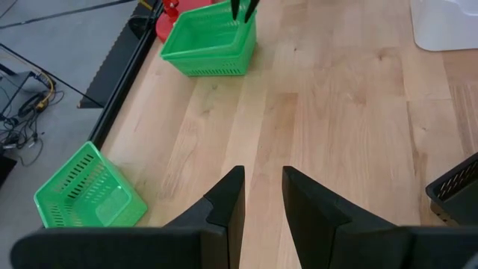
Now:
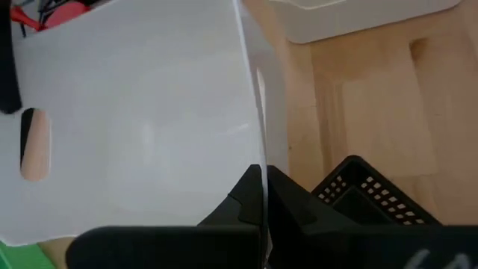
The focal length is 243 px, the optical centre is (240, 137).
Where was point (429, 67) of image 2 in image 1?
out of view
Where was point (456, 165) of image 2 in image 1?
out of view
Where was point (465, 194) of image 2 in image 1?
out of view
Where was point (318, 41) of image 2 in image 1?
[450, 52]
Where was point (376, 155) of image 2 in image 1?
out of view
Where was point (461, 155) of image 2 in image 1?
out of view
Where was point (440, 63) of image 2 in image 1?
out of view
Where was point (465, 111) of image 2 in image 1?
out of view
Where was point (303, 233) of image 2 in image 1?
on the gripper
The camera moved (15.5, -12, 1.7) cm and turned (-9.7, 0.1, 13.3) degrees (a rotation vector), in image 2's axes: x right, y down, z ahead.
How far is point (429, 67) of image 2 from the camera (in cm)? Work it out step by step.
Same point in image 1: out of view, so can't triangulate
Depth ≈ 22.8 cm
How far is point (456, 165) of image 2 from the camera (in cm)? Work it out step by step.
Same point in image 1: out of view, so can't triangulate
Depth ≈ 20.2 cm
